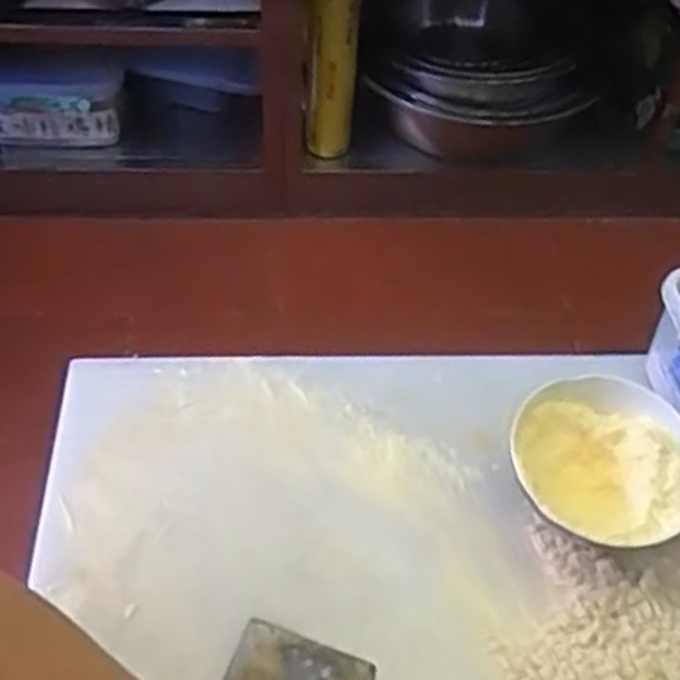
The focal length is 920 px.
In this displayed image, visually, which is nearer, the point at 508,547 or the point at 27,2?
the point at 508,547

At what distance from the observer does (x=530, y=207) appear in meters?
2.011

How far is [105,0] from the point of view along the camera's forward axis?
1625 mm

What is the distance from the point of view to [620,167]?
6.437ft

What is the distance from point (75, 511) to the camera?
0.742 metres

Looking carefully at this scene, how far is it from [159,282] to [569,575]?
1441mm

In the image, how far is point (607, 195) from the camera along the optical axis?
2.030m

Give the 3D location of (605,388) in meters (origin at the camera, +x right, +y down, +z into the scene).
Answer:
(0.213, 0.038, 0.741)

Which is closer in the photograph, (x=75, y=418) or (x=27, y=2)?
(x=75, y=418)

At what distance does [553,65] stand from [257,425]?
4.162ft

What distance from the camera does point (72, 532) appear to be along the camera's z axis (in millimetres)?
732

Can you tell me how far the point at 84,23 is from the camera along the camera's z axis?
162.9 centimetres

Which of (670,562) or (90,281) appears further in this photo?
(90,281)

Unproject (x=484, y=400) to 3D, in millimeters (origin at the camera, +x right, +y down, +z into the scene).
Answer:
(123, 51, 791)

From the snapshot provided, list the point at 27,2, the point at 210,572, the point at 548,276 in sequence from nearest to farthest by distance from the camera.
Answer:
the point at 210,572 → the point at 27,2 → the point at 548,276

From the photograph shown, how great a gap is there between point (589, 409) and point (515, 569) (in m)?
0.138

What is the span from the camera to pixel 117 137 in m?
1.859

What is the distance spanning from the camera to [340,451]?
2.538 ft

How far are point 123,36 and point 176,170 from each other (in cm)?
33.3

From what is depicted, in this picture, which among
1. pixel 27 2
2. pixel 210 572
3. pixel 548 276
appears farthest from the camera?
pixel 548 276

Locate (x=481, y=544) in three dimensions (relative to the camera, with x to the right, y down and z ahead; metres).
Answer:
(0.110, 0.158, 0.732)

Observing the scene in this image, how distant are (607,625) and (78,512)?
409 mm

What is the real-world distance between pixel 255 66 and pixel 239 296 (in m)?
0.493
